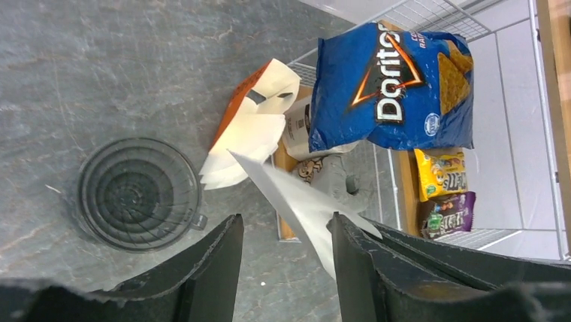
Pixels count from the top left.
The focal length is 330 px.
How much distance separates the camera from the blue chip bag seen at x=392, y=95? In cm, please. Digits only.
39.1
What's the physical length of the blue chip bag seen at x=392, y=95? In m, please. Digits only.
0.211
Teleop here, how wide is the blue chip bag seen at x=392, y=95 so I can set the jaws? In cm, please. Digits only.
14.4
